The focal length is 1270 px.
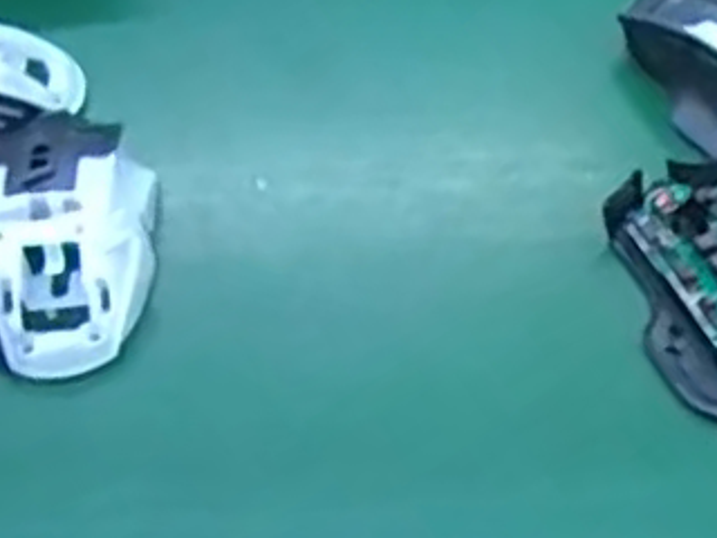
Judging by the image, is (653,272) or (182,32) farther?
(182,32)

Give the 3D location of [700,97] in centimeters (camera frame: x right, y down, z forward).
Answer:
(13.6, -6.8, 50.7)

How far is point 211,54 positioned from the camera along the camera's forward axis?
21.99 inches

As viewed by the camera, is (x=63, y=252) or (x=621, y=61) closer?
(x=63, y=252)

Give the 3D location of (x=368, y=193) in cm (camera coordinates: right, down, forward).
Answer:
(0.4, -3.0, 50.6)

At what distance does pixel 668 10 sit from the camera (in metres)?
0.524

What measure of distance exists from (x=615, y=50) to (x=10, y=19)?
267 millimetres

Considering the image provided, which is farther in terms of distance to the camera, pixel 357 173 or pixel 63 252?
pixel 357 173

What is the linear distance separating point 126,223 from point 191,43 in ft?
0.456

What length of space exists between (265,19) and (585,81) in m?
0.143

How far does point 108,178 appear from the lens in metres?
0.459

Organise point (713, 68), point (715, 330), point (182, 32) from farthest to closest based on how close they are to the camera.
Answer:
point (182, 32) > point (713, 68) > point (715, 330)

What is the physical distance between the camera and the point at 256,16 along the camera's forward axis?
56.4cm

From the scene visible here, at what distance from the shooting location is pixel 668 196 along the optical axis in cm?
47.1

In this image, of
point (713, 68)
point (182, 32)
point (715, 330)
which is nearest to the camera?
point (715, 330)

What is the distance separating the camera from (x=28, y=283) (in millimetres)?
444

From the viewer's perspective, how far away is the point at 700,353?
1.427 ft

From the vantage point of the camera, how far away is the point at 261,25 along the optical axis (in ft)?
1.845

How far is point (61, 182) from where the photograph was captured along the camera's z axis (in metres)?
0.456

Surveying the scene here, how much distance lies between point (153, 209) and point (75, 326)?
0.204 feet

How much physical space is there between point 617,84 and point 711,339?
5.45 inches

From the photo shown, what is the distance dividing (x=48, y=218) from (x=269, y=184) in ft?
0.323

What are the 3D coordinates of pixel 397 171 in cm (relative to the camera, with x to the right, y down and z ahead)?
(1.6, -3.9, 51.4)
